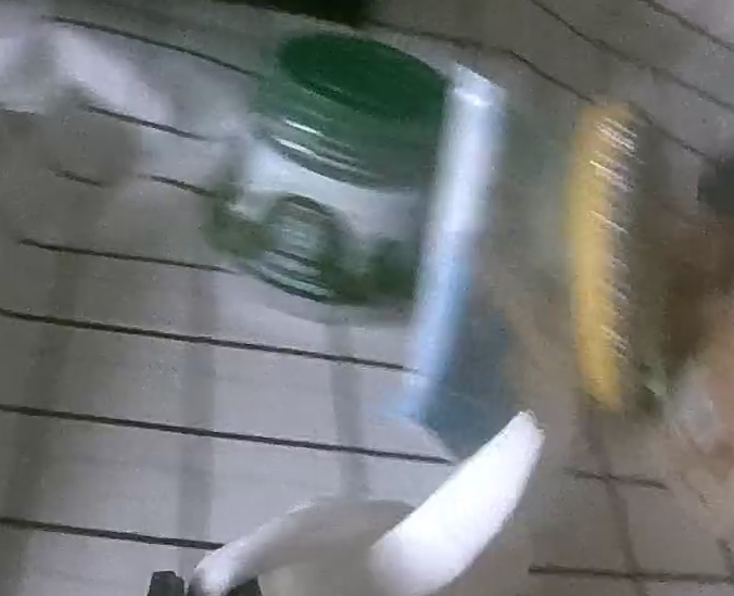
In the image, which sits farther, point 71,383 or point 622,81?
point 622,81

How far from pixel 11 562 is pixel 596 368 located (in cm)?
19.0

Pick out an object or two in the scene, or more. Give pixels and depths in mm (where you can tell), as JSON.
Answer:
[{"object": "green lid", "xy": [362, 80], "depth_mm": 254}, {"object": "light blue packet", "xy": [456, 267]}]

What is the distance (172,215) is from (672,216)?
27.4 cm

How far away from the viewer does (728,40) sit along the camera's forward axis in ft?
1.367

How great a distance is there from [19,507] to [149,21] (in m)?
0.223

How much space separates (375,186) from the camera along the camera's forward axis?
9.78 inches

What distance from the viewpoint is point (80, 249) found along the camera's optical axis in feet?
0.908

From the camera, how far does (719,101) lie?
453 millimetres

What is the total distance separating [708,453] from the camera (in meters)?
0.263

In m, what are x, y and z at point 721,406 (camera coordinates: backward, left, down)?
(-0.259, -0.122, 0.032)

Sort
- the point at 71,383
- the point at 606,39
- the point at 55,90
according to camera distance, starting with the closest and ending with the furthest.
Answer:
the point at 71,383
the point at 55,90
the point at 606,39

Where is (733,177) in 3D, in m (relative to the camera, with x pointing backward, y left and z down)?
(-0.217, -0.106, -0.036)

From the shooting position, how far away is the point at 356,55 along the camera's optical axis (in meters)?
0.266

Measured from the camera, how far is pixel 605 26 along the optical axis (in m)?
0.411

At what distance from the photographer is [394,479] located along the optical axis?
24.3 centimetres

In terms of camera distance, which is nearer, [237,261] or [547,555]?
[547,555]

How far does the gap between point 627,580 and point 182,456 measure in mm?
144
